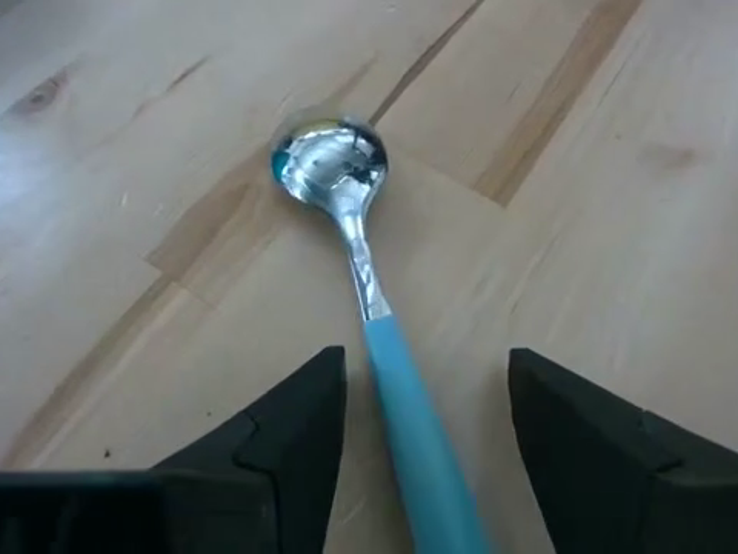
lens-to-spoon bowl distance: 12.4 cm
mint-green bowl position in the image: can't see any mint-green bowl
